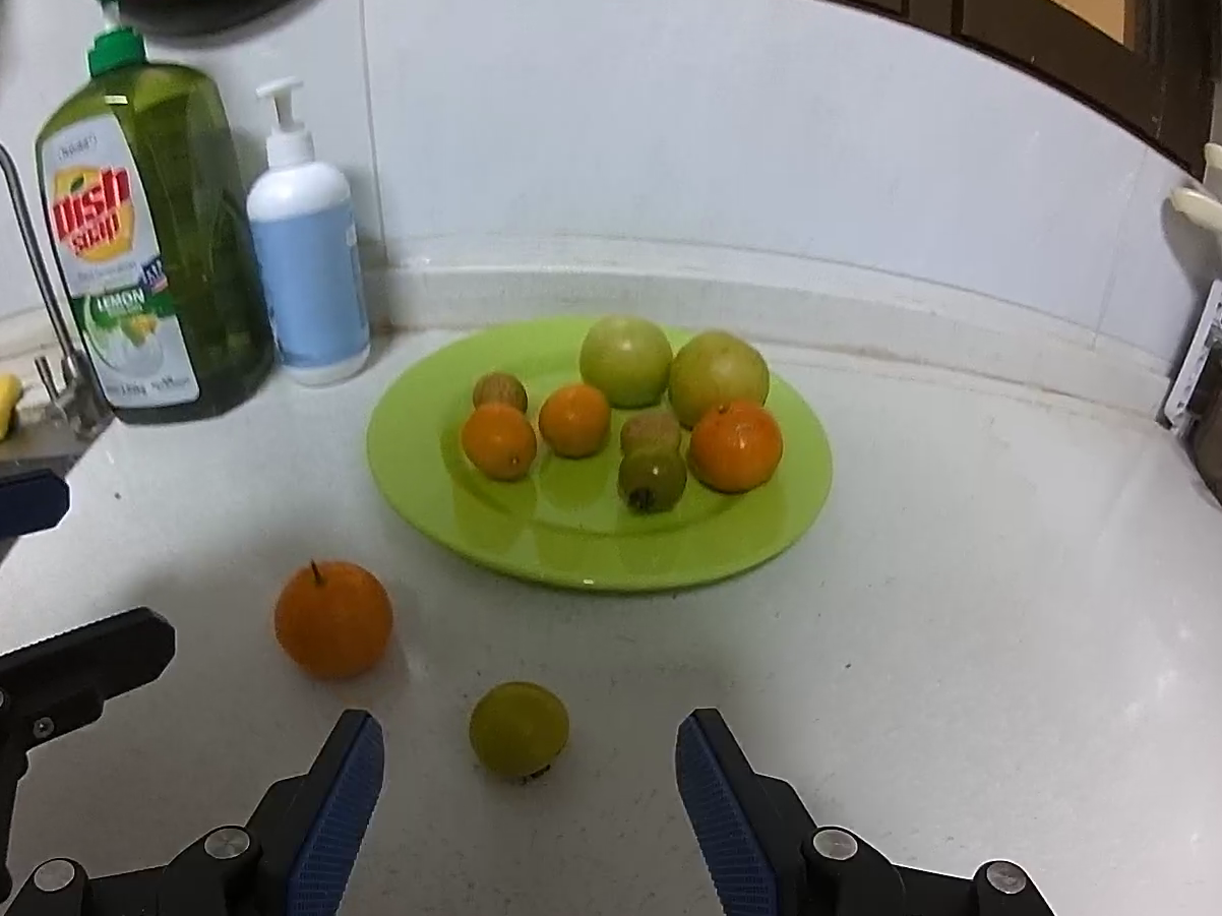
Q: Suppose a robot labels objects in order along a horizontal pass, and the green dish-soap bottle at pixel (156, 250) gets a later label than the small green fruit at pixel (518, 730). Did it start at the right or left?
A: right
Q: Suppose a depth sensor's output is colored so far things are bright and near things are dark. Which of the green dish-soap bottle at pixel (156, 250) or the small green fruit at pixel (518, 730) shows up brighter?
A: the green dish-soap bottle
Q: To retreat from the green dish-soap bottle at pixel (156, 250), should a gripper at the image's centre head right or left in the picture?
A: right
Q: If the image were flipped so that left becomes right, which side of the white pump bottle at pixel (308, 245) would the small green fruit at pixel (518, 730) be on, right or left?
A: left
